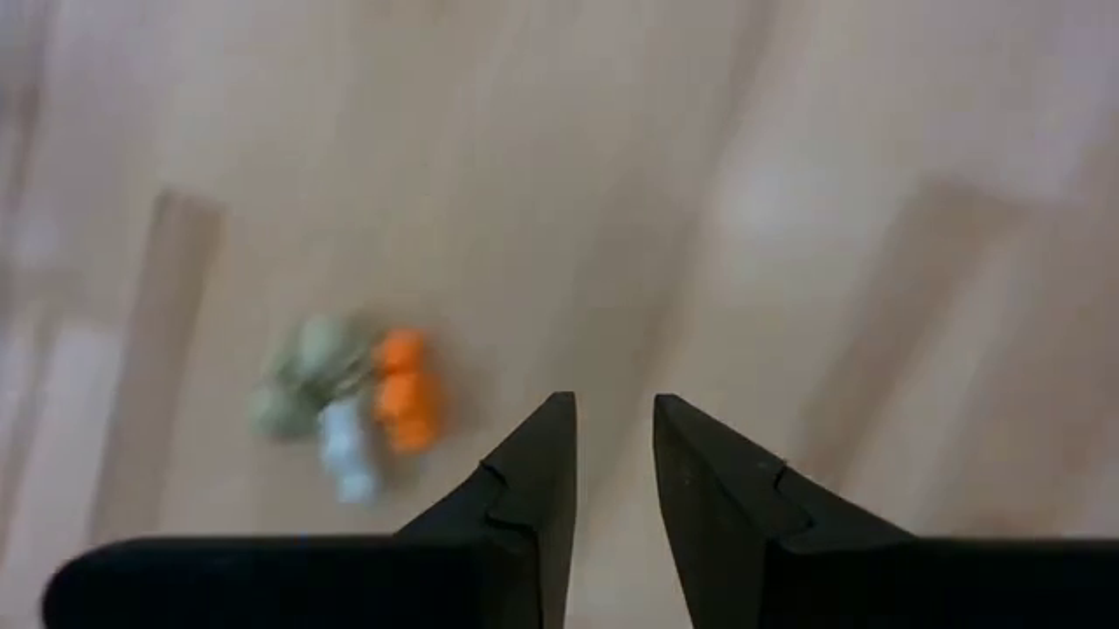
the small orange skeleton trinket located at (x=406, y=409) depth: 16.9 centimetres
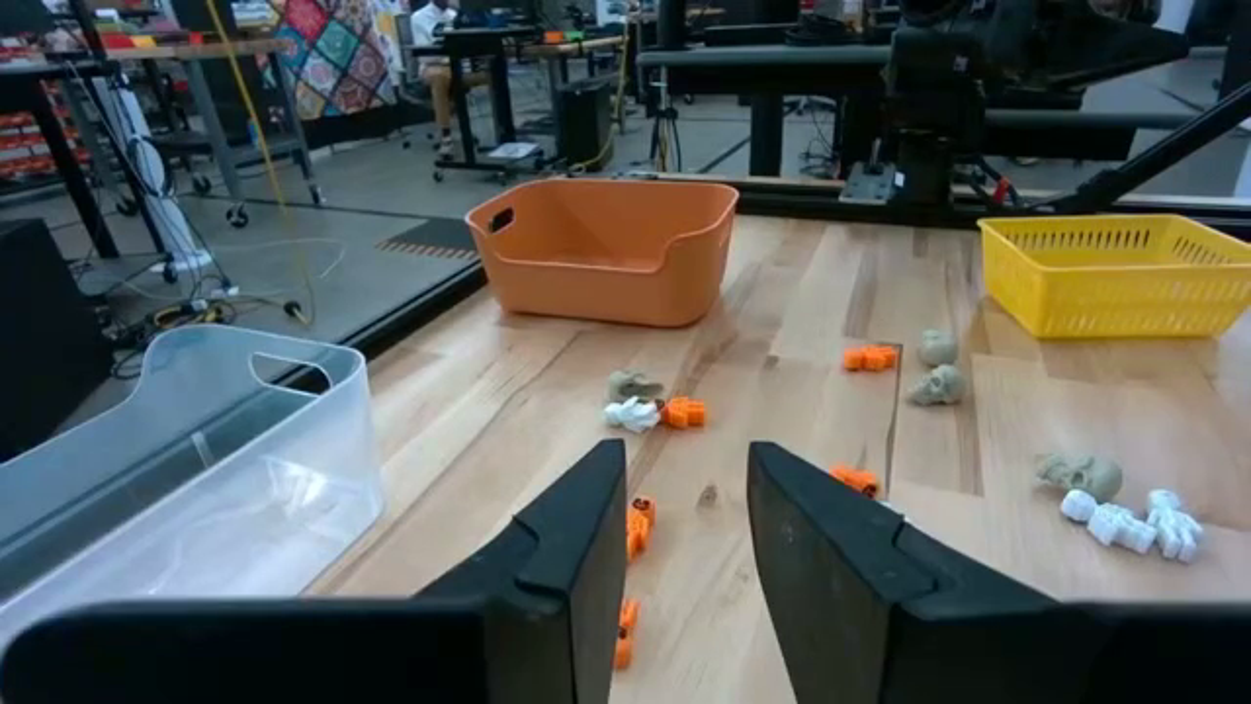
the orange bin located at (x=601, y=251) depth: 60.2 centimetres
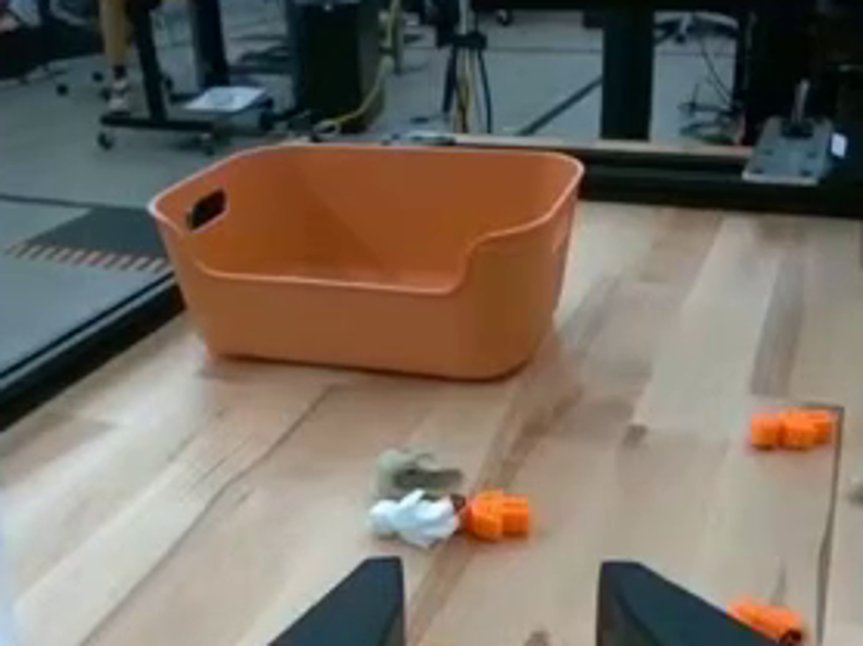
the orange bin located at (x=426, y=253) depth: 58.7 centimetres
